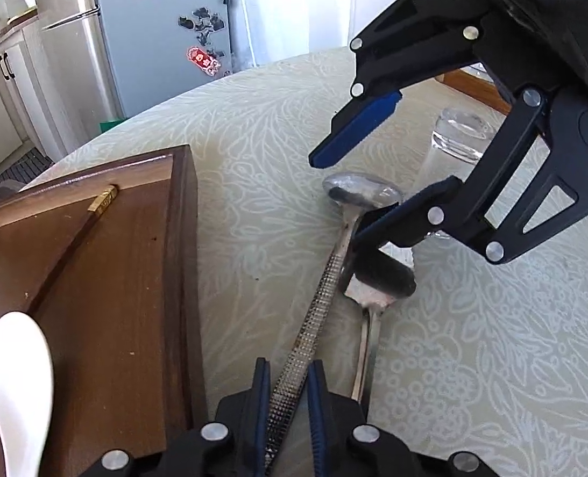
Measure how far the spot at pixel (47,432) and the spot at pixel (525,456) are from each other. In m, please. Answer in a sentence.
The spot at pixel (47,432) and the spot at pixel (525,456) are 0.198 m apart.
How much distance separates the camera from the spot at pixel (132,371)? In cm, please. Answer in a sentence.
The distance from the camera to the spot at pixel (132,371) is 11.2 cm.
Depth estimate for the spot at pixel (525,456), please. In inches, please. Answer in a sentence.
From where the picture was taken, the spot at pixel (525,456) is about 3.7 in away.
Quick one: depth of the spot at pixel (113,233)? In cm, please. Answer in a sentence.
Looking through the camera, the spot at pixel (113,233) is about 16.2 cm away.
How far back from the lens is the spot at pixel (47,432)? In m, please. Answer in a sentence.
Relative to the camera, the spot at pixel (47,432) sits at a depth of 0.082 m.
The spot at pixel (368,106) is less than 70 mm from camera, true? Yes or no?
No.
